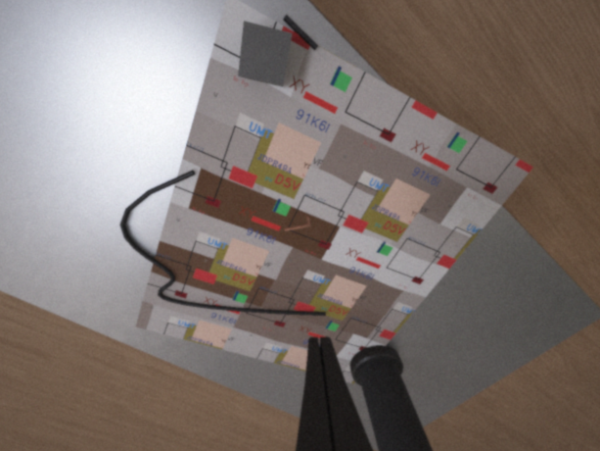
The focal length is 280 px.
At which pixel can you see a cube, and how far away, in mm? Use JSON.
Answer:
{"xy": [263, 54], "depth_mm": 241}

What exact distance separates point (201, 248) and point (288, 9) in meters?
0.285

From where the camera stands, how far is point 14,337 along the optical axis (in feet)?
4.011

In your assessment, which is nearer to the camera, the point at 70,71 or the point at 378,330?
the point at 70,71

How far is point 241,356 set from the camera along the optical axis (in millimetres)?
464

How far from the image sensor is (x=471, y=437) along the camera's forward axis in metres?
1.851

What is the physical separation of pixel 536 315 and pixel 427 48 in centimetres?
77.7

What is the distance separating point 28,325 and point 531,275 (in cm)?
178.4

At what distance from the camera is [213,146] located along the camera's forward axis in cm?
31.1

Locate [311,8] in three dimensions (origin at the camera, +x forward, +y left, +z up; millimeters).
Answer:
(264, -10, 205)

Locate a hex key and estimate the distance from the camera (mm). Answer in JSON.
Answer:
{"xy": [300, 226], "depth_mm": 359}

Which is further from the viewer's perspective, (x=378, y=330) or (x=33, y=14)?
(x=378, y=330)

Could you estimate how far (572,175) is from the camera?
3.474 feet

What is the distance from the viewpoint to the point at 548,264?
1.377 feet

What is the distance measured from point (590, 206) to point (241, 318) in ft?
4.742

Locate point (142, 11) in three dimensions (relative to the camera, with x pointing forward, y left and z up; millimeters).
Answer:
(255, 147, 199)

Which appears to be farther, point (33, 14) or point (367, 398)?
point (367, 398)

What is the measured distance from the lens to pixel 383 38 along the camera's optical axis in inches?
32.38

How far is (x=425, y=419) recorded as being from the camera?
0.582 metres
